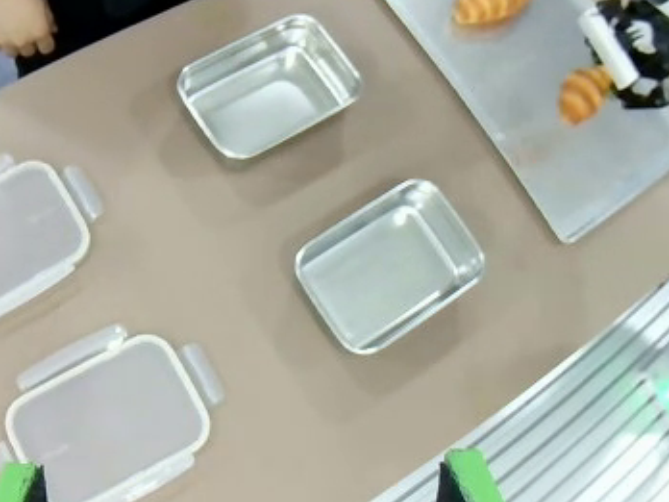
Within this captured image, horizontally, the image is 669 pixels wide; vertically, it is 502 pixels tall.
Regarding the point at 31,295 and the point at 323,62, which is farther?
the point at 323,62

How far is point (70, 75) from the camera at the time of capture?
74.4cm

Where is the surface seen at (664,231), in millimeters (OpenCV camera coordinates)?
(442, -29, 865)

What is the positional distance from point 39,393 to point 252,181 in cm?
31.8

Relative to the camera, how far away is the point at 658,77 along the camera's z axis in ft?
2.138

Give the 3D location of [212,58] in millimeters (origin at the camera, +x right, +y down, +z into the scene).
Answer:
(-130, -212, 740)

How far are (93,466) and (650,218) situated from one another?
74.1 cm

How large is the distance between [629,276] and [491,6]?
382 millimetres

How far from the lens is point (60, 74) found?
0.742m

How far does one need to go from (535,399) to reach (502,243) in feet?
0.794

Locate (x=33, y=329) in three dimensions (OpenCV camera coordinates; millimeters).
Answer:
(-302, 79, 655)

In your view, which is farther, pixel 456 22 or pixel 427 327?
pixel 456 22

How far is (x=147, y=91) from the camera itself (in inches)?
29.87

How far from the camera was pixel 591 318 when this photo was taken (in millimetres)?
799

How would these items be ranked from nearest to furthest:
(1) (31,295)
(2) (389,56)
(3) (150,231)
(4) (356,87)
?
(1) (31,295)
(3) (150,231)
(4) (356,87)
(2) (389,56)

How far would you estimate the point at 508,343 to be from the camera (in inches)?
30.14

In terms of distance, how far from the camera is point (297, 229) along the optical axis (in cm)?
74.8

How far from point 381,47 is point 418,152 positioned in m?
0.147

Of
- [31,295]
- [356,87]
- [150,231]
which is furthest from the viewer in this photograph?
[356,87]

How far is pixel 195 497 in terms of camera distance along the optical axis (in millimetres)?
645

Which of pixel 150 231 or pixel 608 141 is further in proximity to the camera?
pixel 608 141

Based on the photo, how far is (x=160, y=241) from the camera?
71.1 centimetres

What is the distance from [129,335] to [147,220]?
0.408 ft
